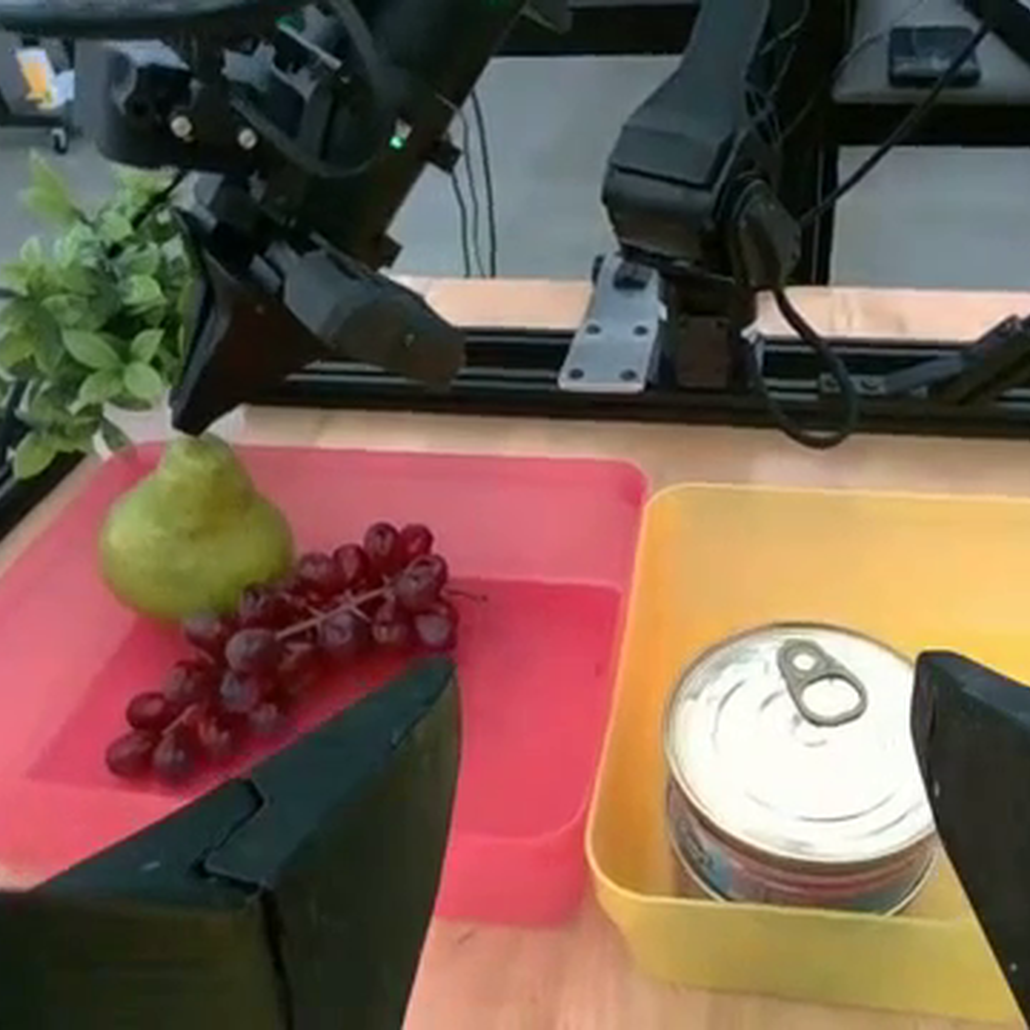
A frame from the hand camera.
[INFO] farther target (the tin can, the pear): the pear
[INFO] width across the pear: 7.0cm
